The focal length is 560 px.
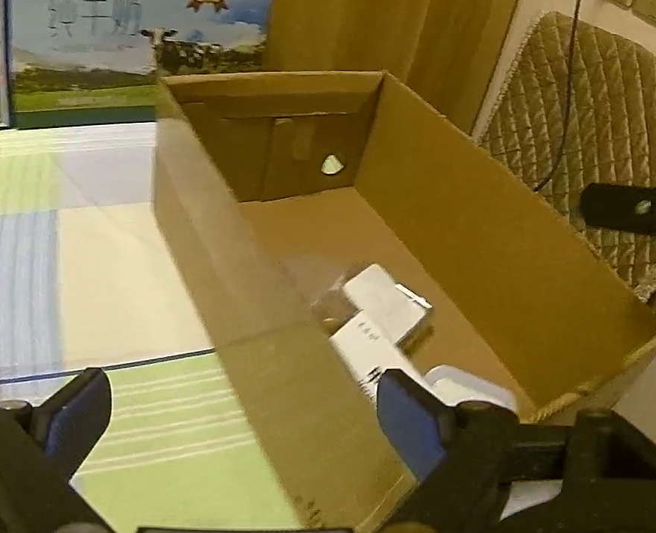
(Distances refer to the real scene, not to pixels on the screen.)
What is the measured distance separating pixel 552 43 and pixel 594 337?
1.980 feet

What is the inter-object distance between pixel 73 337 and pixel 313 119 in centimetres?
27.2

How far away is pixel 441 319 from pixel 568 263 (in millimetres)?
129

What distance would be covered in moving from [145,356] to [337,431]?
177 mm

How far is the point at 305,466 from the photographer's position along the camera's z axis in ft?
0.91

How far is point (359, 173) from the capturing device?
1.835 ft

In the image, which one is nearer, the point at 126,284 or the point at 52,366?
the point at 52,366

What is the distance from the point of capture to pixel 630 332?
0.32 meters

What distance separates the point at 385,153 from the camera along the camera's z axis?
1.695 feet

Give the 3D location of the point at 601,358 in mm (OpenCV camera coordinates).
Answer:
(189, 63, 347)

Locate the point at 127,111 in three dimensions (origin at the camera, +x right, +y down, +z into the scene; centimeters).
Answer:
(-21.4, -16.8, 56.0)

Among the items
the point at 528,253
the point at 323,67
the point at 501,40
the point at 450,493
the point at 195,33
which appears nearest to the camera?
the point at 450,493

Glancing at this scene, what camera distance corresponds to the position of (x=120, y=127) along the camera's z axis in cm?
56.1

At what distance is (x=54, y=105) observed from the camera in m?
0.52

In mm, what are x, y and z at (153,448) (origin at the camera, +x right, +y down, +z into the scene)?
(-102, 111, 312)

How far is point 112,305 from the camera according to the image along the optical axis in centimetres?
38.5

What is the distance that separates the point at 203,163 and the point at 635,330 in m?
0.29

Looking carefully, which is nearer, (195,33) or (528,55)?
(195,33)

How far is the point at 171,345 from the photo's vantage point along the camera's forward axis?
0.37 meters

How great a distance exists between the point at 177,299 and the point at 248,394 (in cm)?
11.0

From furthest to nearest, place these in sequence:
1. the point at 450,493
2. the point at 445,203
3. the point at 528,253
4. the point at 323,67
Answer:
the point at 323,67 > the point at 445,203 > the point at 528,253 > the point at 450,493

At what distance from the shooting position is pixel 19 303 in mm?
360

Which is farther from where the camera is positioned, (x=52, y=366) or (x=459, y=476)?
(x=52, y=366)
